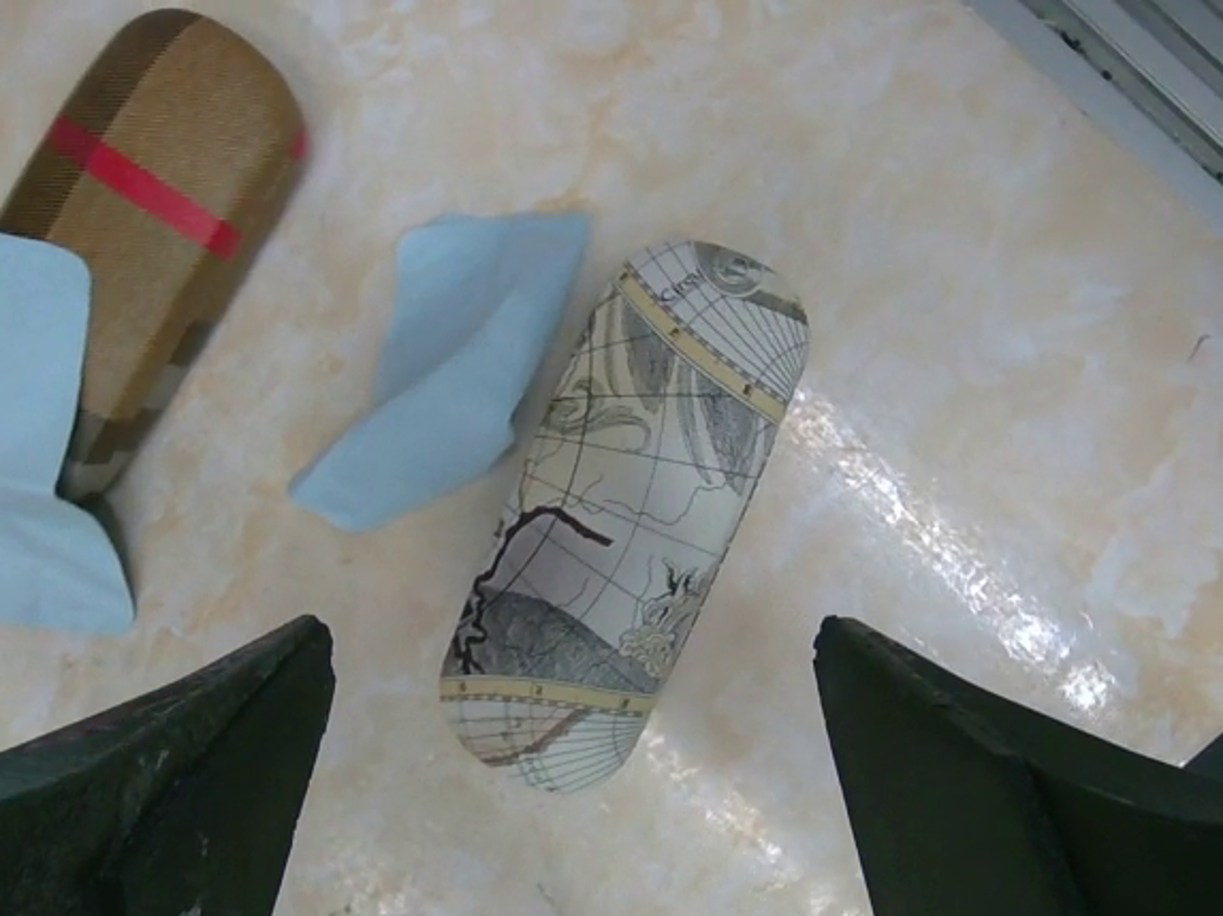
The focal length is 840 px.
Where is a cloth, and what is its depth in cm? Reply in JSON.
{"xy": [483, 282], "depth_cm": 24.8}
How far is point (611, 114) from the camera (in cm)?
25.6
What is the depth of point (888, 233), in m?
0.247
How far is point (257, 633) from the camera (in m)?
0.274
